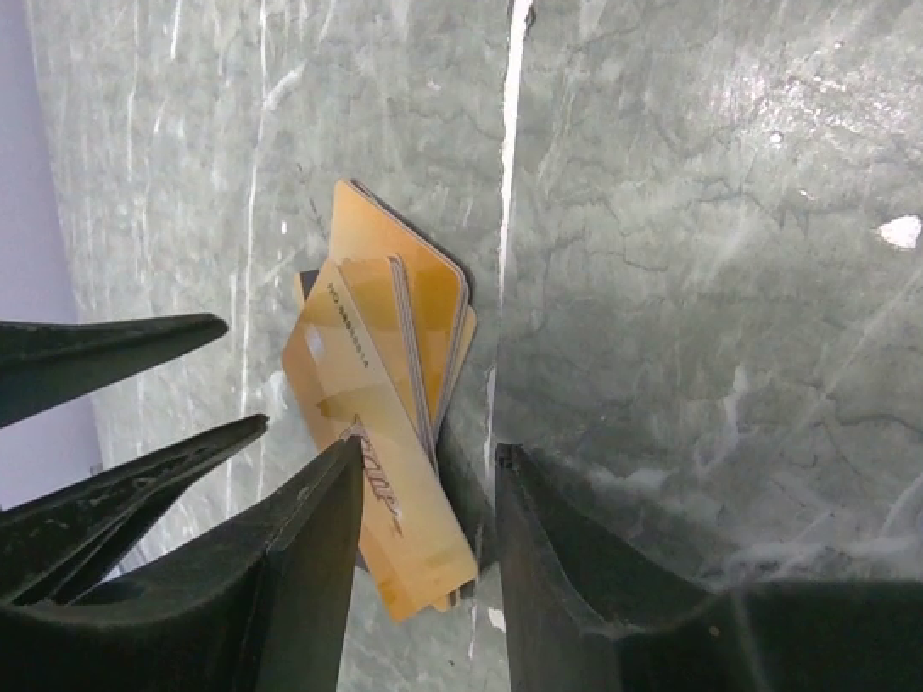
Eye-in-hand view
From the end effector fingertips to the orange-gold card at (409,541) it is 4.1cm.
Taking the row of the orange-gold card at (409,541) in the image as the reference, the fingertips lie above it.
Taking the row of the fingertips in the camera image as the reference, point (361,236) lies above it.
